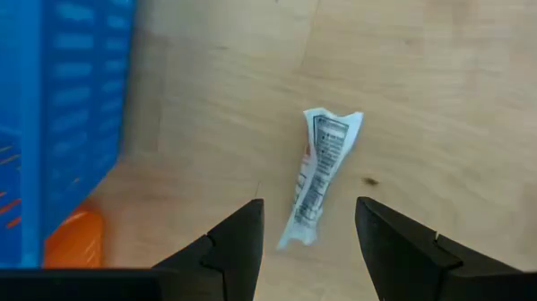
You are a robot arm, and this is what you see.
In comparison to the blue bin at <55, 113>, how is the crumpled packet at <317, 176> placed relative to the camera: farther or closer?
Farther.
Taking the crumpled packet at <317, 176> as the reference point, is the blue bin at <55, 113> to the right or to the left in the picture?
Left.
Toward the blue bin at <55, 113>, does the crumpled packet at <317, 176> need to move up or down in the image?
Up.
